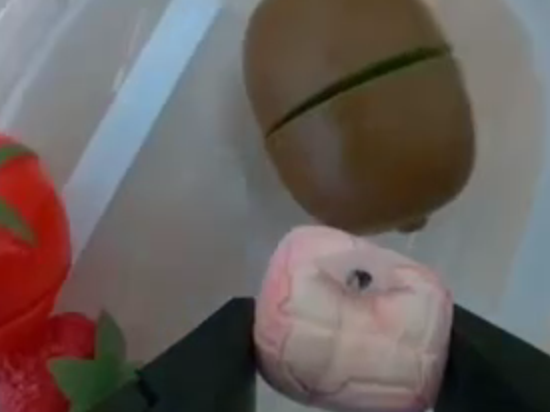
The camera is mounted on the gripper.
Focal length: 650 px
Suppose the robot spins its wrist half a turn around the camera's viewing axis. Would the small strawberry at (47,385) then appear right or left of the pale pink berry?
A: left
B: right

B: right

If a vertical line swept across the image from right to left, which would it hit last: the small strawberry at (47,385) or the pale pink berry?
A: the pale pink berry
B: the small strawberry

B: the small strawberry

